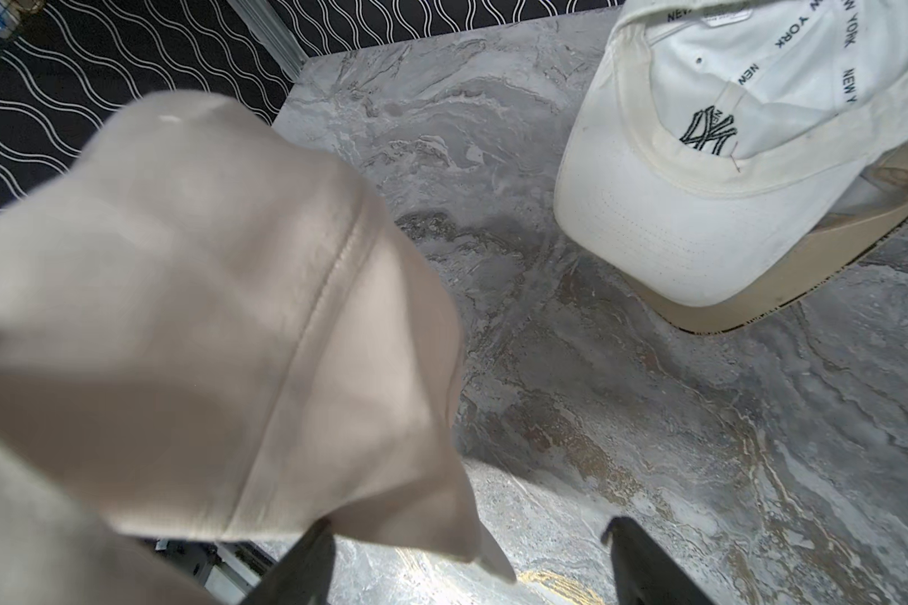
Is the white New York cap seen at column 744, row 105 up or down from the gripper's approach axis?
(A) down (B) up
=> B
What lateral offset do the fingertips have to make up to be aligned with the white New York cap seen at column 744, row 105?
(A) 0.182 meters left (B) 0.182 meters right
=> B
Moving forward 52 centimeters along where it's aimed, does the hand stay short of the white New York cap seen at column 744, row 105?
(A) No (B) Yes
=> A
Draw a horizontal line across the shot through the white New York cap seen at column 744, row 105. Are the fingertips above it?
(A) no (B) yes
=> A
